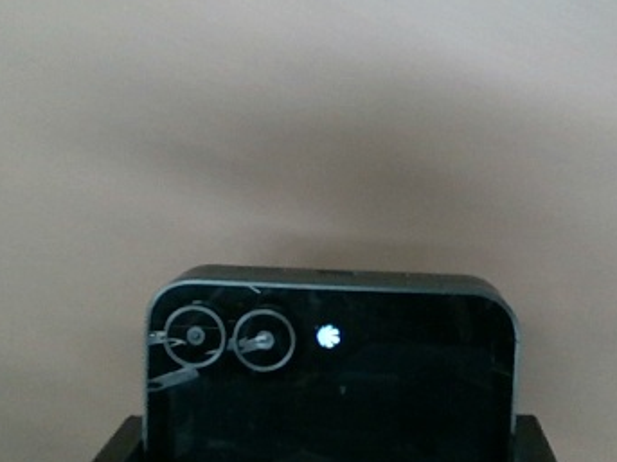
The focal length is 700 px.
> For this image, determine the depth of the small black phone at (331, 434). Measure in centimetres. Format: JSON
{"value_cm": 13.4}
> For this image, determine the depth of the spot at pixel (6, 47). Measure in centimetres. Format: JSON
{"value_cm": 21.4}
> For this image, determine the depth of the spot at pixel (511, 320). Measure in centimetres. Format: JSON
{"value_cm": 13.0}
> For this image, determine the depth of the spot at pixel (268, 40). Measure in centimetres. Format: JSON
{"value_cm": 20.2}
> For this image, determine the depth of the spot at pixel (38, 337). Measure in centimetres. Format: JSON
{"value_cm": 23.9}
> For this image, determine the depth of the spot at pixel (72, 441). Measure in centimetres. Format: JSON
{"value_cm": 24.9}
